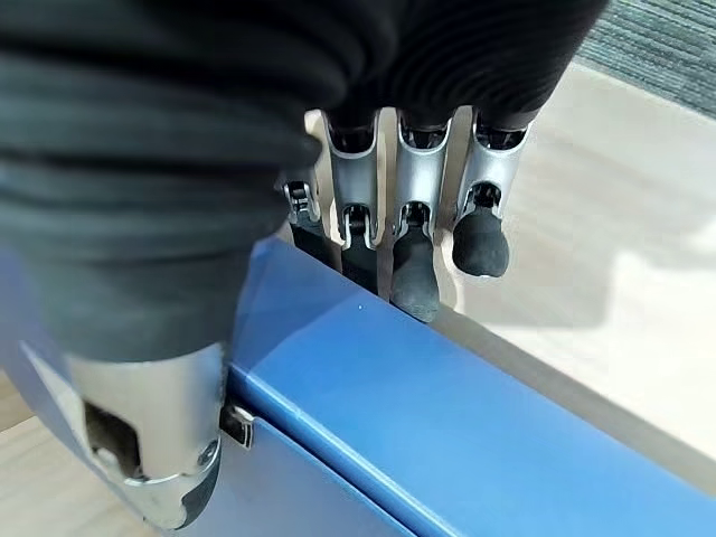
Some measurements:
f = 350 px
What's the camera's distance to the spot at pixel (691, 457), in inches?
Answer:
About 5.6 in
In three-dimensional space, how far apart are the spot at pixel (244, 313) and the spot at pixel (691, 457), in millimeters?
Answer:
About 190 mm
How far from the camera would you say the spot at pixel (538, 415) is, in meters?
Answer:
About 0.102 m
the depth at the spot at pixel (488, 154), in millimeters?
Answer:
About 113 mm
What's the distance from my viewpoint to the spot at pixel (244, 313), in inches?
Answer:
About 4.0 in
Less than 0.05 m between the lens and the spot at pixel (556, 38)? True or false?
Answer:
False
